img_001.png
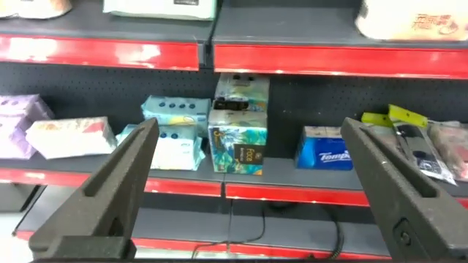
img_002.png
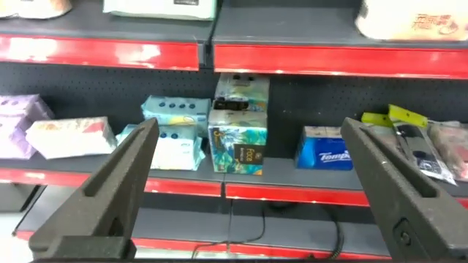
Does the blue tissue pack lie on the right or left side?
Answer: right
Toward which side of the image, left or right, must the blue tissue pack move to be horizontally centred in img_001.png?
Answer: left
